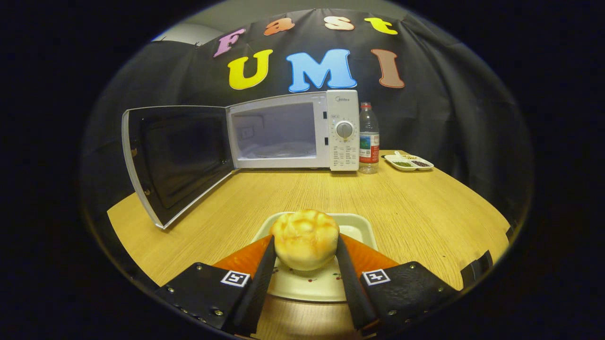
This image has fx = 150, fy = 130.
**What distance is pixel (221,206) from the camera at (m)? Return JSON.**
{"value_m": 0.295}

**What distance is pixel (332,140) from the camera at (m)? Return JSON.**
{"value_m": 0.381}

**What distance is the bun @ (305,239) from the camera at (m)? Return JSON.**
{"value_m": 0.114}

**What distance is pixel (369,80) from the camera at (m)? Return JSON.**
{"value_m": 0.587}

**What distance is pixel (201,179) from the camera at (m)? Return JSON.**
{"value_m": 0.322}

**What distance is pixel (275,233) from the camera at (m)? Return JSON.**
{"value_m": 0.131}

